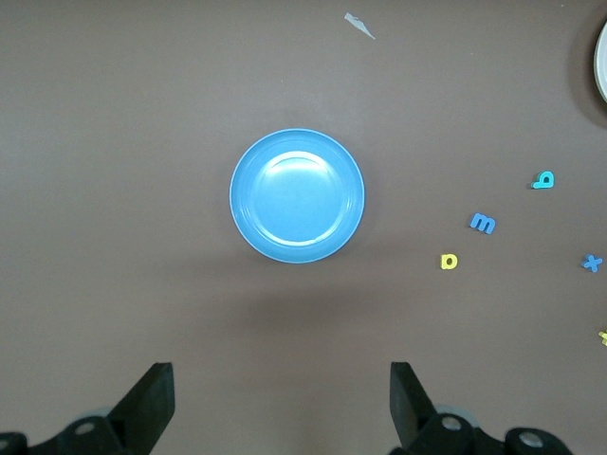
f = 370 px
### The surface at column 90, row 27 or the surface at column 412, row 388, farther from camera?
The surface at column 90, row 27

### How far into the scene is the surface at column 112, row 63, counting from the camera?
20.8 inches

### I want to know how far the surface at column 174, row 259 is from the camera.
22.5 inches

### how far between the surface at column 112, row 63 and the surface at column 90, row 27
2.2 inches

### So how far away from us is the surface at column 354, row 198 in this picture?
21.5 inches

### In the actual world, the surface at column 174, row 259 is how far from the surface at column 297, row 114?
11.5 inches

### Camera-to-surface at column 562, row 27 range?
20.9 inches

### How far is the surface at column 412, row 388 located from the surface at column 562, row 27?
25.0 inches

